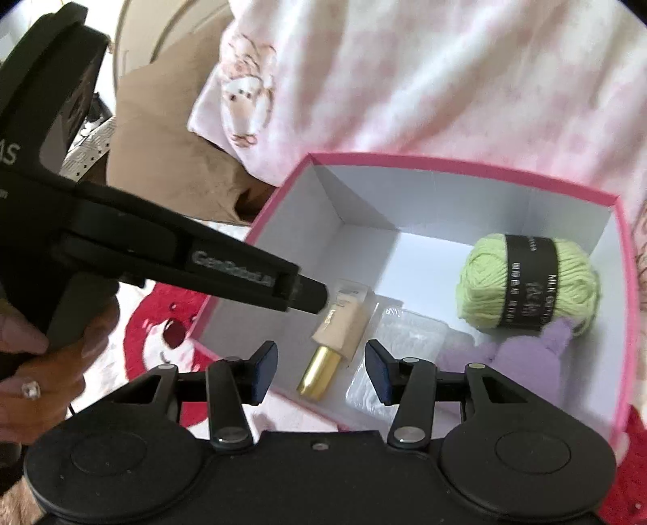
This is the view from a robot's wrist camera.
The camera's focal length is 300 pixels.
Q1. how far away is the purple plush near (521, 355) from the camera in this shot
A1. 0.17 m.

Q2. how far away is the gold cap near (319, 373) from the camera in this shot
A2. 0.25 m.

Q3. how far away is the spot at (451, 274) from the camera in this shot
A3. 0.27 m.

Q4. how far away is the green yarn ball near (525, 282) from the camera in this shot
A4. 0.17 m.

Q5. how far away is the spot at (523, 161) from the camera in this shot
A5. 0.20 m.

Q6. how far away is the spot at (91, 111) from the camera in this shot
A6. 0.94 m.

